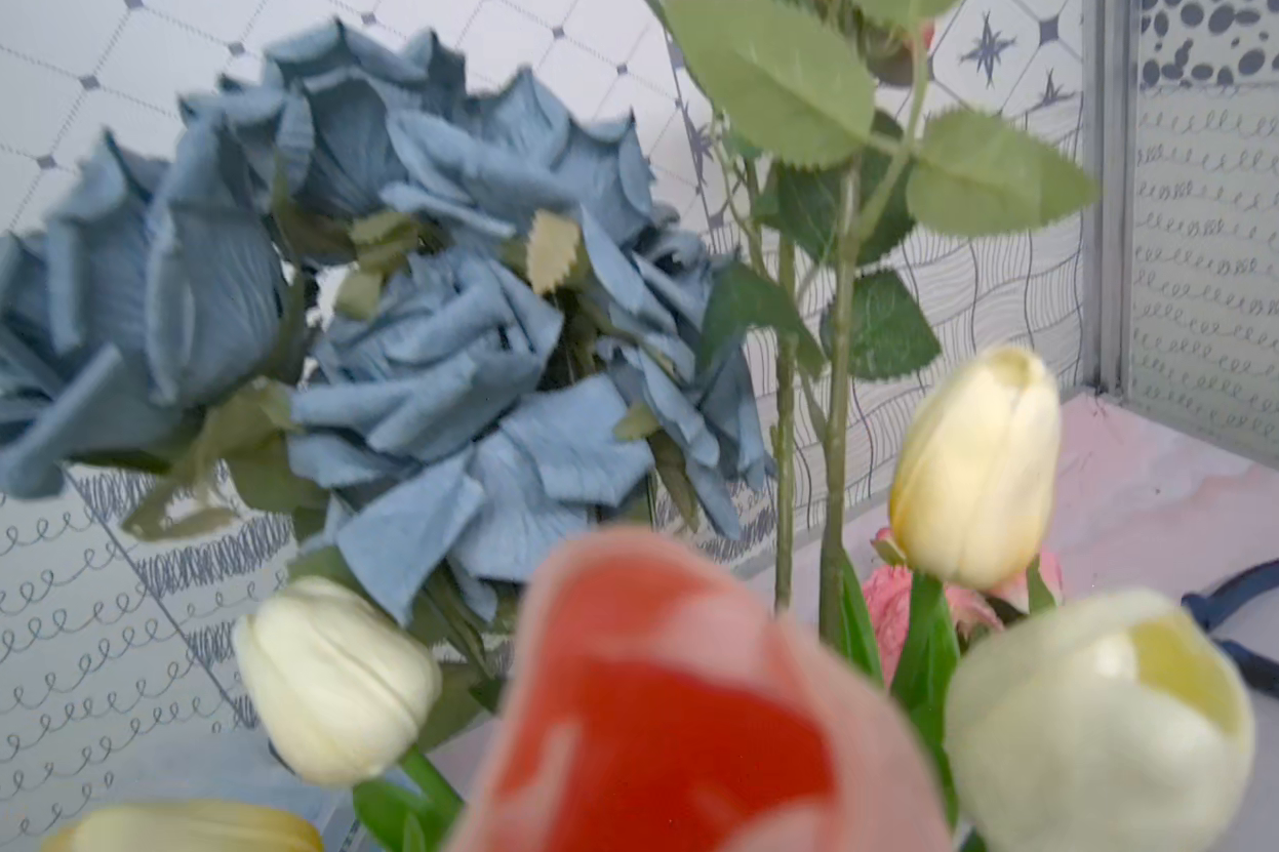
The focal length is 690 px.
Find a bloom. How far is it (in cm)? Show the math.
Pixel: (1098, 710)
Edges: (966, 814), (1240, 681)
Apparent size = sqrt((1240 - 966)**2 + (814 - 681)**2) = 305 px
Actual size ~ 4.2 cm
Distance = focal length * actual size / apparent size = 690 * 4.2 / 305 = 9.5 cm
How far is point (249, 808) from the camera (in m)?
0.127
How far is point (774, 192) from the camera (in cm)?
18.5
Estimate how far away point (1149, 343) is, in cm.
70.0
